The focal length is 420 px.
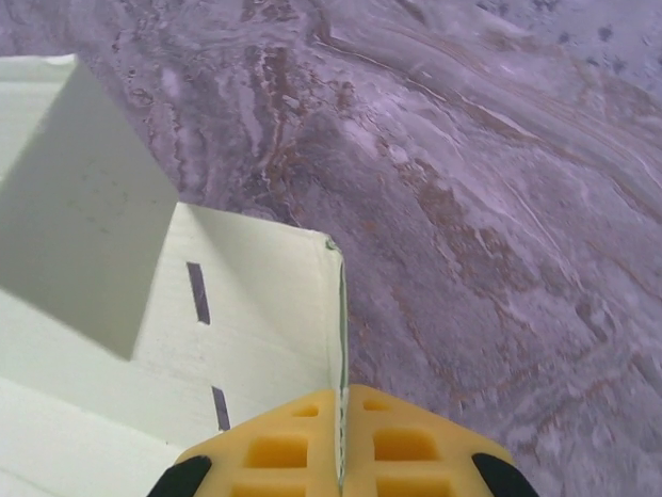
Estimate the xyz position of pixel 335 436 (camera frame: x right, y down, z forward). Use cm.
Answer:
(0.1, 3.1, 6.9)

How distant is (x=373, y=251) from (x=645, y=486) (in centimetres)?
19.0

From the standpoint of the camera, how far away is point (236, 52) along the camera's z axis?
0.346 metres

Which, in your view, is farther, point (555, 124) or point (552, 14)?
point (552, 14)

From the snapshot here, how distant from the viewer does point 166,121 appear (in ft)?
1.020

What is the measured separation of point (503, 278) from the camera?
0.262 m

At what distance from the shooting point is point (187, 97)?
1.058 feet

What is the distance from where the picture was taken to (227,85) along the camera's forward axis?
32.9 centimetres

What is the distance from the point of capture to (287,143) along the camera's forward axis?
0.305m

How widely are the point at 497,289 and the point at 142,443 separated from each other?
0.217 meters

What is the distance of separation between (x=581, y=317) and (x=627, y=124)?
0.178 metres

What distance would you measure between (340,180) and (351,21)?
173 mm

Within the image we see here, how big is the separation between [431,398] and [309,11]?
0.338m

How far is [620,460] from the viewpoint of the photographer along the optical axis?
0.710ft

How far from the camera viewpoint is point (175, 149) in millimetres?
299

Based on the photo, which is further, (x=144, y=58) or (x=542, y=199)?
(x=144, y=58)

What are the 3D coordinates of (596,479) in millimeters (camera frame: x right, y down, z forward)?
(138, 120, 212)

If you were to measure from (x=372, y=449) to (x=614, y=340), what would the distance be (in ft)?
0.799

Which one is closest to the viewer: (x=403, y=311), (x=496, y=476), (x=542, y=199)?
(x=496, y=476)

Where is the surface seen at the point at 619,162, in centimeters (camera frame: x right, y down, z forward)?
(21.7, -6.4, 30.7)

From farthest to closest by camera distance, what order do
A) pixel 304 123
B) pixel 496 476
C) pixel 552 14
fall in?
pixel 552 14, pixel 304 123, pixel 496 476

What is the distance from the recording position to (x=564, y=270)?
26.6 cm

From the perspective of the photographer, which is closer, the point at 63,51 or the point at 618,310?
the point at 618,310
